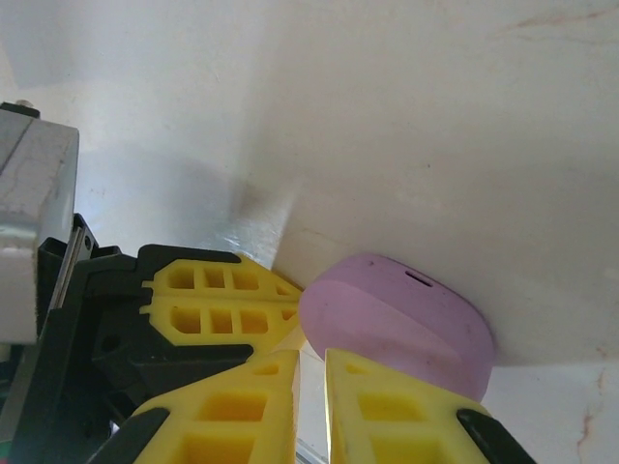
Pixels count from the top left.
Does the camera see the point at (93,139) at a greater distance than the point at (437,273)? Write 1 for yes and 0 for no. 1
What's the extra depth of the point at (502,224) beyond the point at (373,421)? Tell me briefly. Close to 3.8 cm.
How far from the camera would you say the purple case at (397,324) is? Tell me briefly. 10.3 cm.
